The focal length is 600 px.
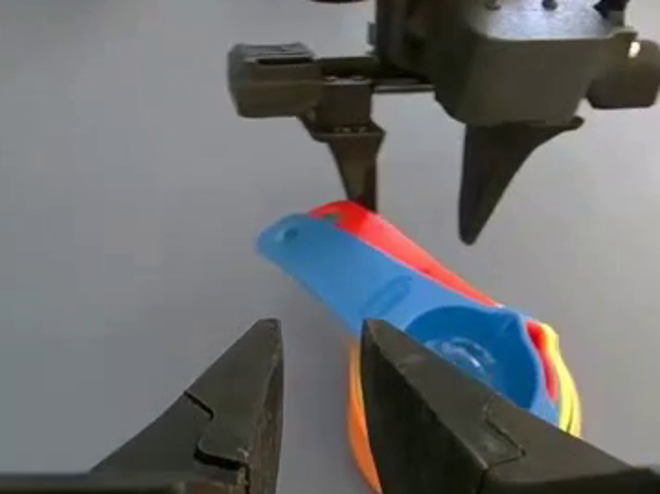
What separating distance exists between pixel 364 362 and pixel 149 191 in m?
0.274

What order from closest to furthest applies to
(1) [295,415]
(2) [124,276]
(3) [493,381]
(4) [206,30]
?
(3) [493,381], (1) [295,415], (2) [124,276], (4) [206,30]

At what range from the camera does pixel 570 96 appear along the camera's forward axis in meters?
0.215

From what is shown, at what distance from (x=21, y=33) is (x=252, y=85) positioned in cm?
31.0

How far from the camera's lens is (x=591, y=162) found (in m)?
0.393

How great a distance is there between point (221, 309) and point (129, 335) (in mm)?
47

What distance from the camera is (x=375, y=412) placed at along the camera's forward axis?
9.5 cm

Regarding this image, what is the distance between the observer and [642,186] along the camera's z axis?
0.384 m

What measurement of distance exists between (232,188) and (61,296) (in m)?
0.116

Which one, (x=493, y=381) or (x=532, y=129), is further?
(x=532, y=129)

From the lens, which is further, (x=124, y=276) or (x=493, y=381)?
(x=124, y=276)

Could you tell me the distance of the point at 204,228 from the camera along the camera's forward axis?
332 millimetres

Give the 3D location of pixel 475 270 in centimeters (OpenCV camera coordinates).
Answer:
(7.7, 1.3, 32.9)

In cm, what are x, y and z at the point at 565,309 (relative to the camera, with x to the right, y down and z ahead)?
(12.0, 3.2, 31.8)

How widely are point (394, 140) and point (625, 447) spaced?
0.710 feet

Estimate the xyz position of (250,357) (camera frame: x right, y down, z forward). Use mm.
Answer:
(-12, 16, 86)

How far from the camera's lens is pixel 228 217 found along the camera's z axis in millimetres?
338

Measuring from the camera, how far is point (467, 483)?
0.063 metres

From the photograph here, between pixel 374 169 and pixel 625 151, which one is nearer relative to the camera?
pixel 374 169

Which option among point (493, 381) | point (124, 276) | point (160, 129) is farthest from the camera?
point (160, 129)

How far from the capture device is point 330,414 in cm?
26.7

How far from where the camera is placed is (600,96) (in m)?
0.258

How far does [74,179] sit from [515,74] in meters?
0.258
